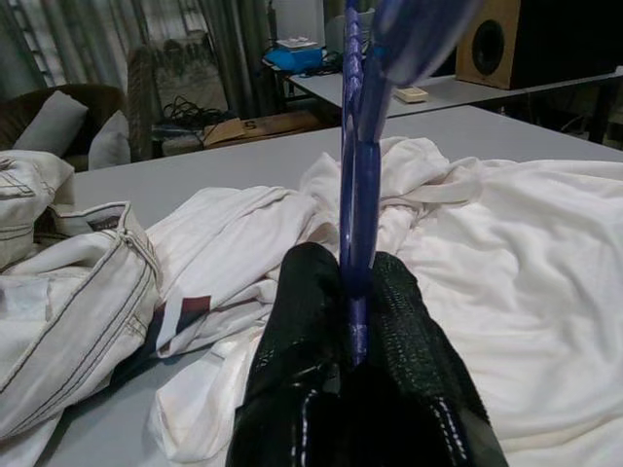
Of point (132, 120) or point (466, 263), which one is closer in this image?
point (466, 263)

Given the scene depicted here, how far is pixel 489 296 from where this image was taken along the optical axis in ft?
0.936

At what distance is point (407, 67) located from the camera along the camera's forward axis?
0.055 m

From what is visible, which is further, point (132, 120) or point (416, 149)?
point (132, 120)

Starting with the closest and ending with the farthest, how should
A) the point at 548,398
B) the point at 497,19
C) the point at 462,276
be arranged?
the point at 548,398
the point at 462,276
the point at 497,19

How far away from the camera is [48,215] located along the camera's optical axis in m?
0.325

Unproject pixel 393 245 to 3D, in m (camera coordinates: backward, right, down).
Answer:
(-0.326, 0.067, 0.012)

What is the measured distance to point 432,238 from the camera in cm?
35.4

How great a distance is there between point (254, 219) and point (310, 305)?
11.19 inches

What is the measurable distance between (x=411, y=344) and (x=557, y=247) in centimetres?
27.8

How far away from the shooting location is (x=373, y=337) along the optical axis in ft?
0.220

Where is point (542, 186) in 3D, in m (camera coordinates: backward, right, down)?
(-0.329, 0.193, -0.038)

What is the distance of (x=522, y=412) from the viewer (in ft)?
0.678

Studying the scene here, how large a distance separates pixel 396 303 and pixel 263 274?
0.223 metres

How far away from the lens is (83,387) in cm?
21.7

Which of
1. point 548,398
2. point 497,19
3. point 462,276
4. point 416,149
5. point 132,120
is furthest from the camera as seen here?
point 132,120

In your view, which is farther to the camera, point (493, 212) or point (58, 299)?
point (493, 212)

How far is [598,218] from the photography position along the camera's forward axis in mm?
286

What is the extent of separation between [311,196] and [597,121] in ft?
3.072

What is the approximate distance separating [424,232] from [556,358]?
155 millimetres

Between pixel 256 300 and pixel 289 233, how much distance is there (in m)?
0.068

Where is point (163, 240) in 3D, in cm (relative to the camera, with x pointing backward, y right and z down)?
(-34.0, -13.0, 0.8)

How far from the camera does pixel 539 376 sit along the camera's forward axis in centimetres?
22.6
